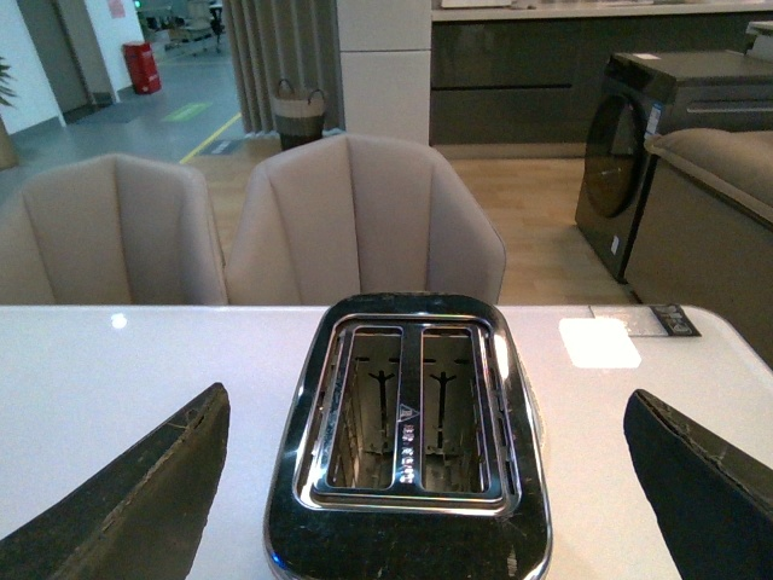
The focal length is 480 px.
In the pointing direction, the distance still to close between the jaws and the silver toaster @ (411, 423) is 13.8 cm.
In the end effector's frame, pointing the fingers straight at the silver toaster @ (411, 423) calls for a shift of 0.7 cm to the right and 14.4 cm down.
